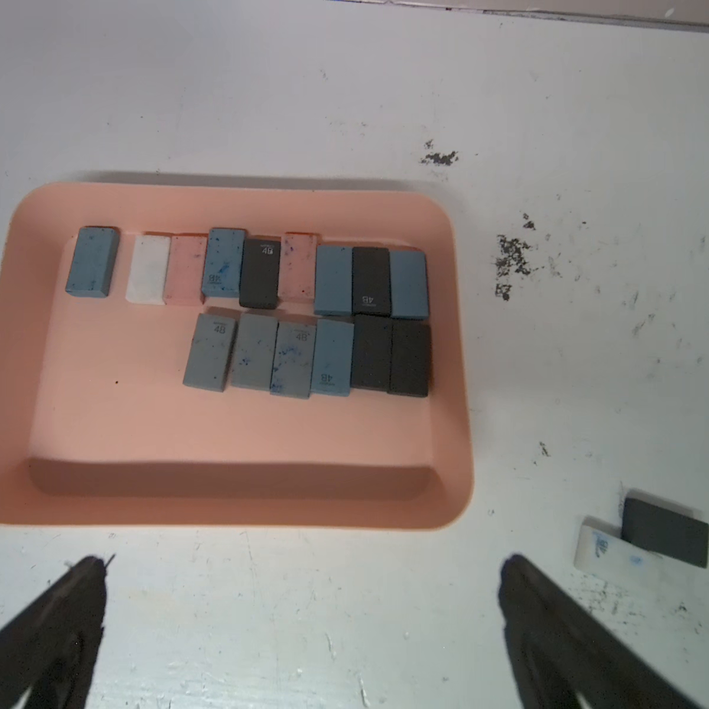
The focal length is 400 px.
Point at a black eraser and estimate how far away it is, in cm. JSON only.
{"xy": [659, 530], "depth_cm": 23.9}
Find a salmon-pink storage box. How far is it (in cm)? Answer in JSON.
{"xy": [96, 444], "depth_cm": 24.9}
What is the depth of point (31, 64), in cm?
31.6
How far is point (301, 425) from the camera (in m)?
0.254
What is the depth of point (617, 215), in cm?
29.8
